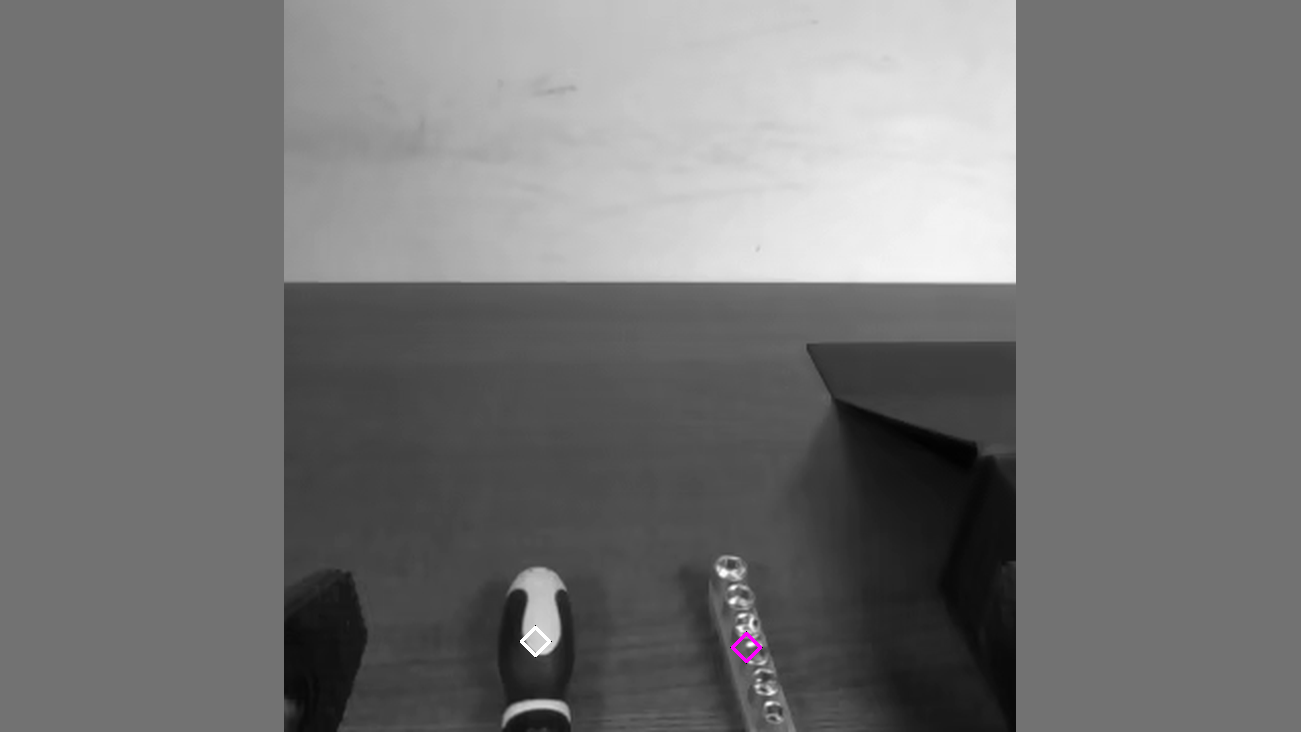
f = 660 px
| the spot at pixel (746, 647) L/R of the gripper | right |
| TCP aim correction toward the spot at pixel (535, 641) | left 5.6 cm / down 13.6 cm |
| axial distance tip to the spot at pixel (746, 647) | 11.8 cm |
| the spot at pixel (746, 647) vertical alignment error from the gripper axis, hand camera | down 14.5 cm |
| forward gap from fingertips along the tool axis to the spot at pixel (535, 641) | 11.2 cm |
